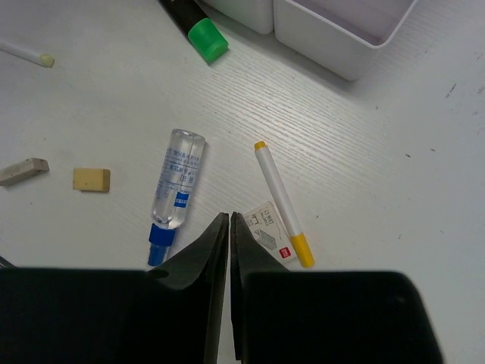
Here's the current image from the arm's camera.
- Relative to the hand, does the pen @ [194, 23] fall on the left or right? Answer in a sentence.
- Relative to my fingers, the pen @ [194, 23] is on my left.
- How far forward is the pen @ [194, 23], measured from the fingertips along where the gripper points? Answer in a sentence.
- In the pointing direction, the distance still to close between the jaws and the pen @ [194, 23] is 214 millimeters.
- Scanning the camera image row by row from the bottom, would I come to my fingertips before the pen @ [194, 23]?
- Yes.
